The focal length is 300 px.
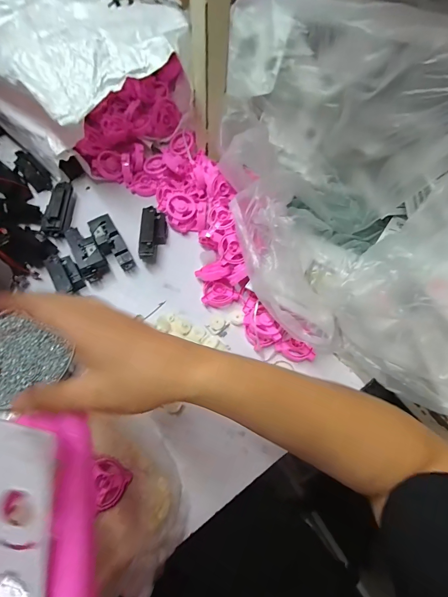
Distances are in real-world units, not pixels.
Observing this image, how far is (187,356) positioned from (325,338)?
0.725 feet

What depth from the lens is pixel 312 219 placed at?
1.455 feet

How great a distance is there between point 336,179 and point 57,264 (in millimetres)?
470

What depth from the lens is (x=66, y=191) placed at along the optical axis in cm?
50.8

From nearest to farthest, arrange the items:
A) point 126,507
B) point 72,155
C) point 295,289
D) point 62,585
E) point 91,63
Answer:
point 62,585
point 126,507
point 295,289
point 91,63
point 72,155

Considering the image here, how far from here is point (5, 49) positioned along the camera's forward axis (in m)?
0.445

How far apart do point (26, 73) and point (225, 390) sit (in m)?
0.519

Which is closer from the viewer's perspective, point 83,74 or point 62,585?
point 62,585

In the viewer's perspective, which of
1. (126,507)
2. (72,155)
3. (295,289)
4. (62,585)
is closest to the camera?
(62,585)

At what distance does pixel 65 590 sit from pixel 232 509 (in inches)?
10.29

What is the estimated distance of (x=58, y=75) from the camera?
1.429ft

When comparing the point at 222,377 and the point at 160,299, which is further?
the point at 160,299

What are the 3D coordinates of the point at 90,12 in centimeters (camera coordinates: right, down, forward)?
(-20.0, -42.6, 45.4)

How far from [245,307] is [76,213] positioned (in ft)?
1.133

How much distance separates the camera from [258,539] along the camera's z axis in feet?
1.261

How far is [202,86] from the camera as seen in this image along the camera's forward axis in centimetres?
44.8

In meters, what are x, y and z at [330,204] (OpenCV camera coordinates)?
(0.179, -0.158, 0.514)

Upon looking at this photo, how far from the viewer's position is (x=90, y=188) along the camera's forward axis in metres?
0.554

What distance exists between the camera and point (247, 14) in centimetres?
50.2

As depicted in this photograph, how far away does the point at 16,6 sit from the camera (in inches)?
19.24

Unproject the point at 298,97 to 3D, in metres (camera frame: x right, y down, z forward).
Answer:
(0.122, -0.328, 0.499)

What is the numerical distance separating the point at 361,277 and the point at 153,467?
310 mm
